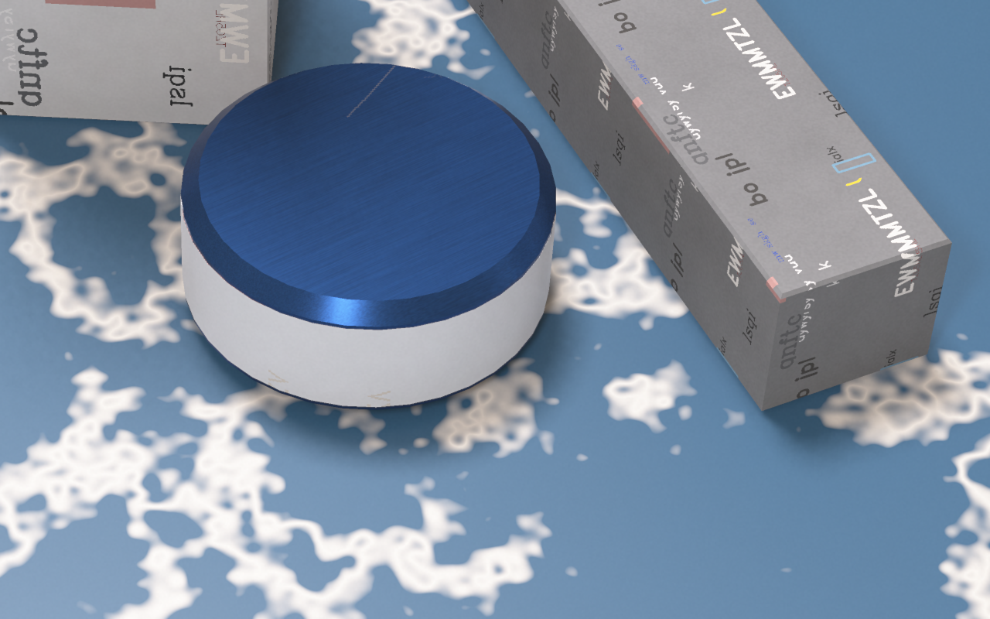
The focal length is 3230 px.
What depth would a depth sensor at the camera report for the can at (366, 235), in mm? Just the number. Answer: 714
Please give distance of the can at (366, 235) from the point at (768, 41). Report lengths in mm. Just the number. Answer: 114
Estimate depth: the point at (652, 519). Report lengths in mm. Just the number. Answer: 708
